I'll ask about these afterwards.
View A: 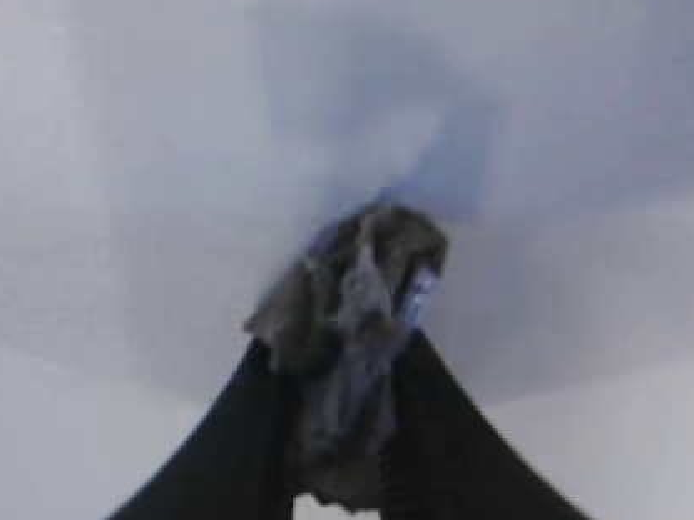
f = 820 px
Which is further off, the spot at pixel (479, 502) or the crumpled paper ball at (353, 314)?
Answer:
The crumpled paper ball at (353, 314).
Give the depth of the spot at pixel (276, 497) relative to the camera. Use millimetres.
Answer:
About 92 millimeters.
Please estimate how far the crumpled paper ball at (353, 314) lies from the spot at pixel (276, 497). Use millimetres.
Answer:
About 23 millimeters.
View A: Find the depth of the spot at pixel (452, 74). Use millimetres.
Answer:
About 92 millimeters.
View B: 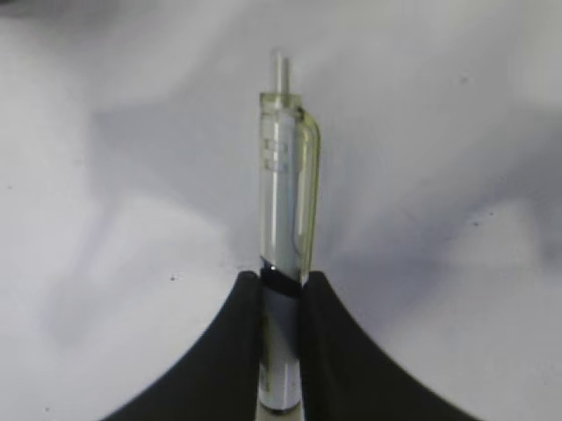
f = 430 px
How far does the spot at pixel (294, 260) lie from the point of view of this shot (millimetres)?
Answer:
About 114 millimeters.
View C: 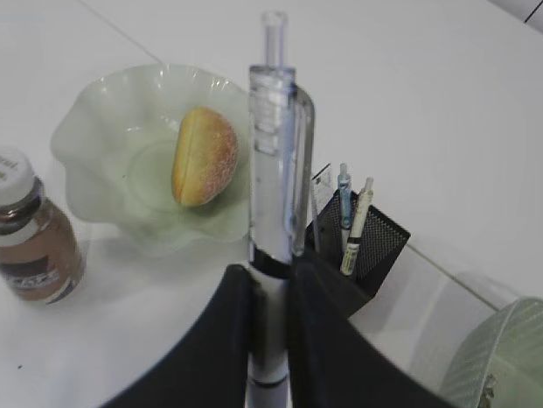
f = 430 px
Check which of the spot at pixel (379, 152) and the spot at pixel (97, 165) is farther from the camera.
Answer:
The spot at pixel (379, 152).
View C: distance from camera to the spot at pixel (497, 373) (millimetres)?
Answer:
About 430 millimeters.
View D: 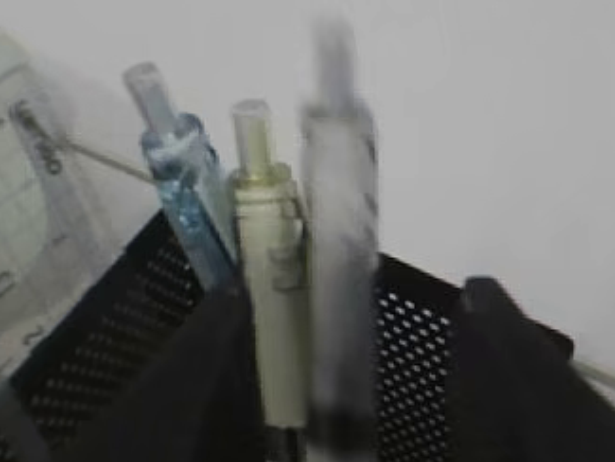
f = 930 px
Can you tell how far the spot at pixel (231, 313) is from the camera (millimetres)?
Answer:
About 108 millimeters.
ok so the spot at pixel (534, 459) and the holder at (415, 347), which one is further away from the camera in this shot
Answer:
The holder at (415, 347).
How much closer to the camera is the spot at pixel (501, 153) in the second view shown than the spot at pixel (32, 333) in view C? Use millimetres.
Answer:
223 millimeters.
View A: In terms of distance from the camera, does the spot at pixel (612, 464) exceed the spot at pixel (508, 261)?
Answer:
Yes.
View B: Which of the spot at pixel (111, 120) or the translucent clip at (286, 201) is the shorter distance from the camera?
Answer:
The translucent clip at (286, 201).
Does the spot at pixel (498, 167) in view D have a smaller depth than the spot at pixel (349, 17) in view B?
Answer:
No.
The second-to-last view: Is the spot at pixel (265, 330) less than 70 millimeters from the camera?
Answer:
No.
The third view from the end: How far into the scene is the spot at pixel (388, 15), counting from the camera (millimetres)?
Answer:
About 129 millimeters.
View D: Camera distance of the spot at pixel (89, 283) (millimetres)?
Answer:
About 154 millimeters.
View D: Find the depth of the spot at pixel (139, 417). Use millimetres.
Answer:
About 89 millimeters.
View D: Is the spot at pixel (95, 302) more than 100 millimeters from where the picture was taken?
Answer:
Yes.
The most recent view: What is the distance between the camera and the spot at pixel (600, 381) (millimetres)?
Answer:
About 266 millimeters.
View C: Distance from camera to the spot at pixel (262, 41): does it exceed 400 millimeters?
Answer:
Yes.
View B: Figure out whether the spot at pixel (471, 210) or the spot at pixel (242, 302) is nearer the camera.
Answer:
The spot at pixel (242, 302).
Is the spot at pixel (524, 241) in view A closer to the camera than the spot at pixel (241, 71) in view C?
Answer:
Yes.
